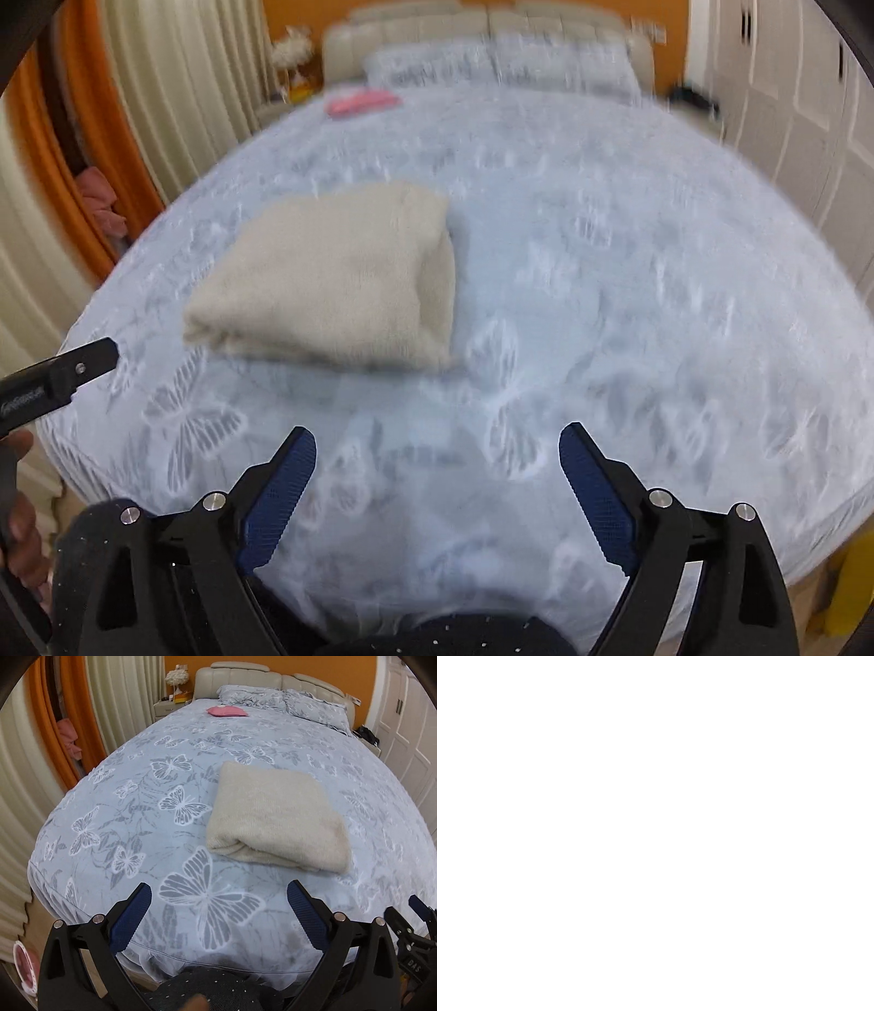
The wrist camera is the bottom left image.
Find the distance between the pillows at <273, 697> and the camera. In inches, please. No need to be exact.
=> The pillows at <273, 697> sits about 42 in away.
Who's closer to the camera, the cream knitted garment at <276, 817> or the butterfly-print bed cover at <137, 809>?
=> The cream knitted garment is closer to the camera.
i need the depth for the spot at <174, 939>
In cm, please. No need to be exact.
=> The depth is 19 cm.
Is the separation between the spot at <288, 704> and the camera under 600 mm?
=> no
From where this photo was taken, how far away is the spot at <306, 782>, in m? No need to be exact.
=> 0.31 m.
